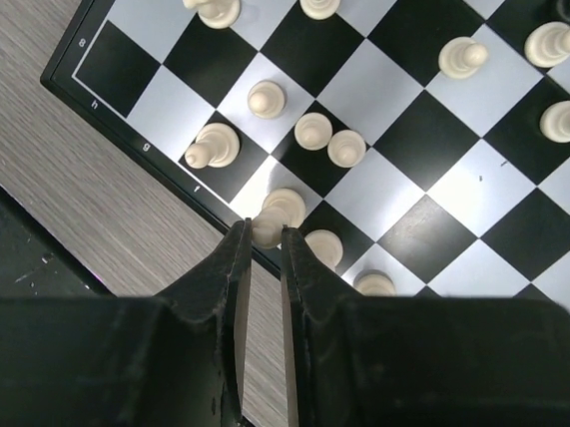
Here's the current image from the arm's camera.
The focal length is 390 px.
Which side edge of the image, right or left, would the square at column 425, row 142 reach first if pushed sideways along the shortest route out?
Answer: right
Is the square at column 425, row 142's pixel column index in the image lower than the small cream-white plastic pawn at column 565, row 122's?
Answer: yes
If this photo were mirrored left-to-right, would the small cream-white plastic pawn at column 565, row 122 then appear to the left of the white pawn at column 217, row 147?
Answer: yes
